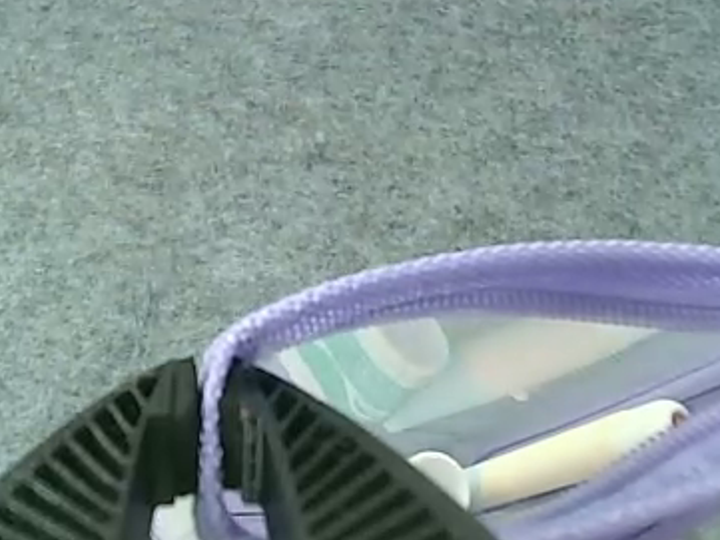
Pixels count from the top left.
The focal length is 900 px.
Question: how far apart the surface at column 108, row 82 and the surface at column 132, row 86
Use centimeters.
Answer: The distance is about 1.0 centimeters.

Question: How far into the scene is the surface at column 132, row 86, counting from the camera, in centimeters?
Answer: It's roughly 38.3 centimeters from the lens.

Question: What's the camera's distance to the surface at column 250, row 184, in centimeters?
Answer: 37.3 centimeters, roughly.

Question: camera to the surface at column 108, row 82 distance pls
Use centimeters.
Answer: The surface at column 108, row 82 sits about 38.0 centimeters away.

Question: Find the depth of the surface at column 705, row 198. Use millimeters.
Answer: 395 millimeters or so.

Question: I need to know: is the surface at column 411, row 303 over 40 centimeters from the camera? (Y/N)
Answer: N.

